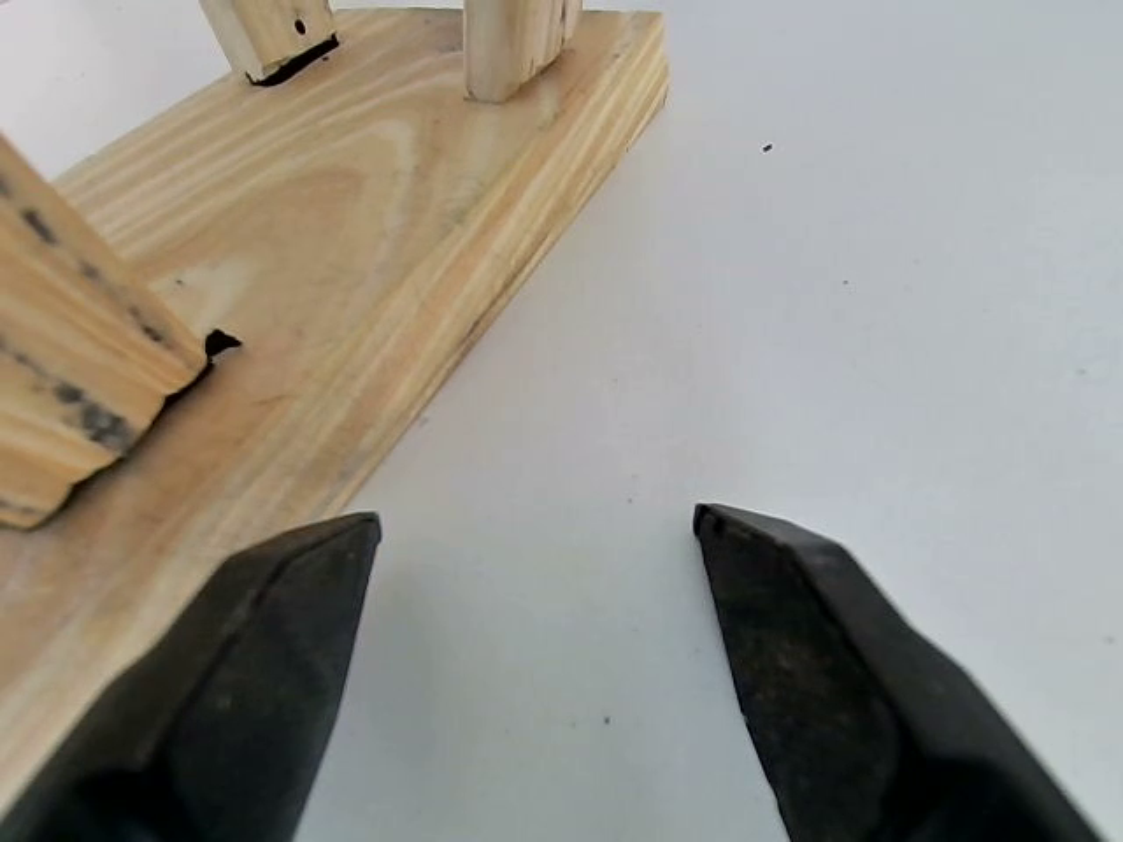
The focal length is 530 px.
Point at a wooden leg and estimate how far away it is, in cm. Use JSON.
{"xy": [513, 35], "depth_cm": 14.6}
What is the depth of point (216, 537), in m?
0.099
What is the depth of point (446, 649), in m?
0.099
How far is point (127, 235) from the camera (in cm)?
16.2
